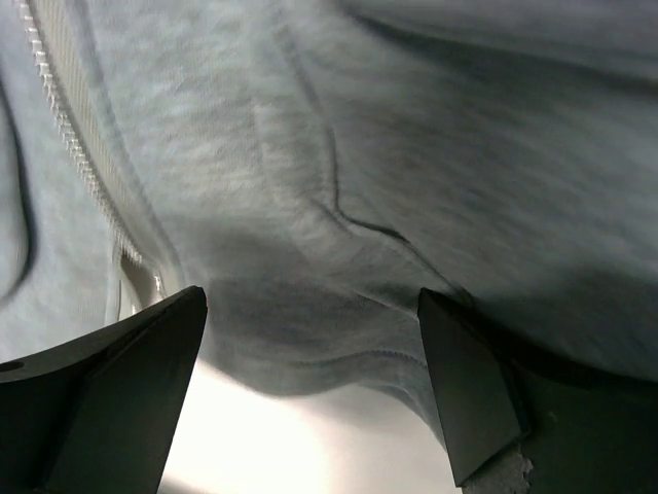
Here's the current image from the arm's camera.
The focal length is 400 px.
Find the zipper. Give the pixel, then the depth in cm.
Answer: (73, 134), 14.4cm
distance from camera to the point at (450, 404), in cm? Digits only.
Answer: 11.5
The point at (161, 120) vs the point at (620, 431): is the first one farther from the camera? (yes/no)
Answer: yes
